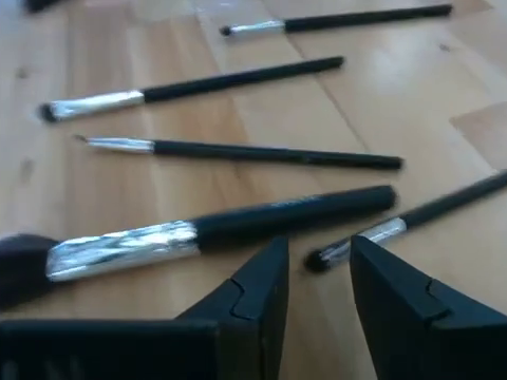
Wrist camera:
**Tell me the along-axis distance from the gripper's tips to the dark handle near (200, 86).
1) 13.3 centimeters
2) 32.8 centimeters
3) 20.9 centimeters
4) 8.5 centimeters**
4)

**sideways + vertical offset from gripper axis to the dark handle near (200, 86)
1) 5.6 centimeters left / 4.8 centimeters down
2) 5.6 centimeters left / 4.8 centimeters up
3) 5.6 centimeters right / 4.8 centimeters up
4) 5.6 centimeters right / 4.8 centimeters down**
2)

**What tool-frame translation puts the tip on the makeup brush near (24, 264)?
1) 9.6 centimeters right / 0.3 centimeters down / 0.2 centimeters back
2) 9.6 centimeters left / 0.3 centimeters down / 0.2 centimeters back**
2)

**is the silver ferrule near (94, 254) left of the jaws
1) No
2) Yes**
2)

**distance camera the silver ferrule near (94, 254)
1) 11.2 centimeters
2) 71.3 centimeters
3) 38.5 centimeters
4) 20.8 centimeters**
1)

